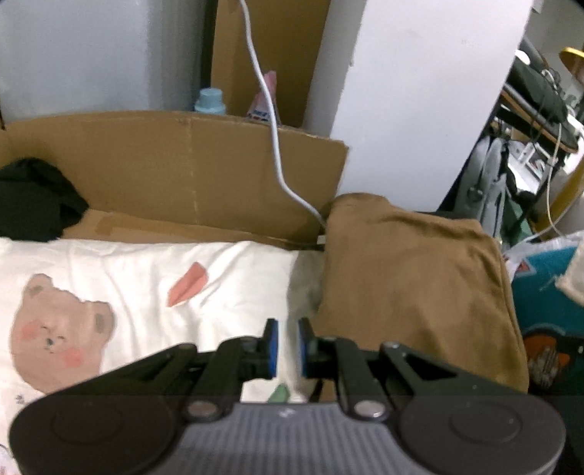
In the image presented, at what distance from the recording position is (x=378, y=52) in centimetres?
29.5

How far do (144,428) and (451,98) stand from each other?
45.6 cm

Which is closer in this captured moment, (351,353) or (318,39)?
(351,353)

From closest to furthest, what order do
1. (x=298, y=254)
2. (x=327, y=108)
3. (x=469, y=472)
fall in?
(x=469, y=472)
(x=327, y=108)
(x=298, y=254)

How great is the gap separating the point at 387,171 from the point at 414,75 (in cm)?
16.2

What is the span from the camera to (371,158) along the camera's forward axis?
0.41m

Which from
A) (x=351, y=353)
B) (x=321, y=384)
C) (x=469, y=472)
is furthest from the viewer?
(x=321, y=384)

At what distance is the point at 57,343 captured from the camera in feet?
0.96

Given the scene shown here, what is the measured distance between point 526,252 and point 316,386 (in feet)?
2.20

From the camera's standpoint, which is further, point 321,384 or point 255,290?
point 255,290

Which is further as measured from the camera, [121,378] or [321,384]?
[321,384]

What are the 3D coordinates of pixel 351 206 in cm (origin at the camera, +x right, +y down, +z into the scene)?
(8.5, -4.6, 40.7)

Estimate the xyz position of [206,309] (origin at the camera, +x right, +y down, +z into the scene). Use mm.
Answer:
(-122, 102, 387)

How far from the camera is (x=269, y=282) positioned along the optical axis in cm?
43.8

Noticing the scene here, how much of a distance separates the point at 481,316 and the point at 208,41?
789 mm

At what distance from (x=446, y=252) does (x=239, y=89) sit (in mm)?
576

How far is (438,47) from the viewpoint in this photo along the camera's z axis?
277 millimetres

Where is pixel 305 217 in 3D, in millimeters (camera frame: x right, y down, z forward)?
(22, -34, 481)

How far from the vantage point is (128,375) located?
67 mm

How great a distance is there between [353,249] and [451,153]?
0.784 feet

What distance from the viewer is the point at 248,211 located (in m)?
0.49

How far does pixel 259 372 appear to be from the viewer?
0.320 feet

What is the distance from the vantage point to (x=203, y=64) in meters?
0.62
